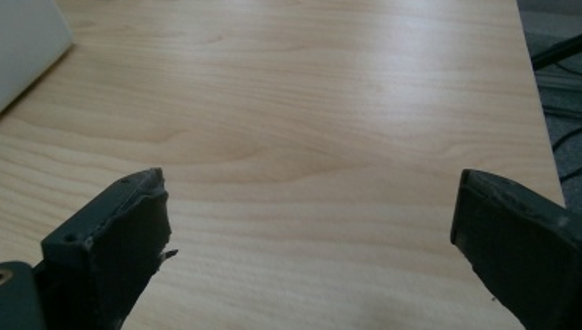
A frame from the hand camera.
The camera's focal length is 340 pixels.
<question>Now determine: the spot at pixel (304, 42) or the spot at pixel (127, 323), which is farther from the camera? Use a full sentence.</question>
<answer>Of the spot at pixel (304, 42) and the spot at pixel (127, 323), the one with the larger depth is the spot at pixel (304, 42).</answer>
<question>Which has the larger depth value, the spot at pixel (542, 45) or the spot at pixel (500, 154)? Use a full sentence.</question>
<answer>Comparing the spot at pixel (500, 154) and the spot at pixel (542, 45), the more distant object is the spot at pixel (542, 45).</answer>
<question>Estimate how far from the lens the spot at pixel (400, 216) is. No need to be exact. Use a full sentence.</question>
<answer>Relative to the camera, the spot at pixel (400, 216) sits at a depth of 0.16 meters.</answer>
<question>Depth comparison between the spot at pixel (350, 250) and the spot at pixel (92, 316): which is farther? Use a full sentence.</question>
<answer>In this photo, of the spot at pixel (350, 250) and the spot at pixel (92, 316), the more distant one is the spot at pixel (350, 250).</answer>
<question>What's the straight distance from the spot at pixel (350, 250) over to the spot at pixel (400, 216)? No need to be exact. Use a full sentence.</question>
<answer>The direct distance between the spot at pixel (350, 250) and the spot at pixel (400, 216) works out to 0.03 meters.</answer>
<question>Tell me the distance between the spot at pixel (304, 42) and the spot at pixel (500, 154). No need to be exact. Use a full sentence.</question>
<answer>Measured in 3D, the distance from the spot at pixel (304, 42) to the spot at pixel (500, 154) is 0.15 meters.</answer>
